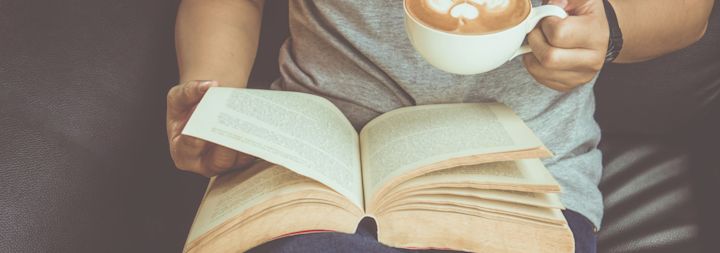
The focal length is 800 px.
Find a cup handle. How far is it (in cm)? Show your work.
Position in the image: (536, 19)
Edge pixels: (510, 58), (554, 5)
Size in the image = √((554 - 510)² + (58 - 5)²) = 69 px
Physical size ≈ 5.1 cm
Depth = focal length · physical size / size in the image = 800 · 5.1 / 69 = 59.1 cm
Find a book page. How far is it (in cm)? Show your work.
Position in the image: (478, 179)
Edge pixels: (370, 207), (548, 173)
Size in the image = √((548 - 370)² + (207 - 173)²) = 181 px
Physical size ≈ 14.2 cm
Depth = focal length · physical size / size in the image = 800 · 14.2 / 181 = 62.8 cm
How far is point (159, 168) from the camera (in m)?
0.815
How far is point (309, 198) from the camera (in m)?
0.621
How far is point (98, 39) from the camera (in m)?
0.778
